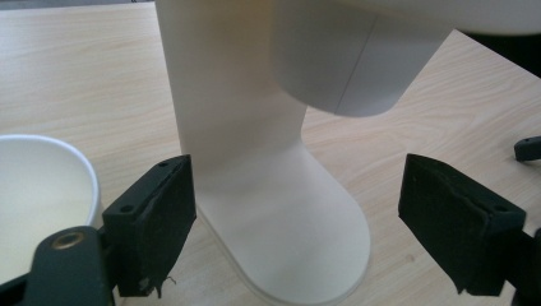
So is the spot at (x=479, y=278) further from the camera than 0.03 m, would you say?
Yes
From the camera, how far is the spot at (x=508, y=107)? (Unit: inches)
14.4 in
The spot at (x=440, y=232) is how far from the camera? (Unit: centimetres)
7.6 cm
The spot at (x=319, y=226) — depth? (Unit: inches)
8.1 in
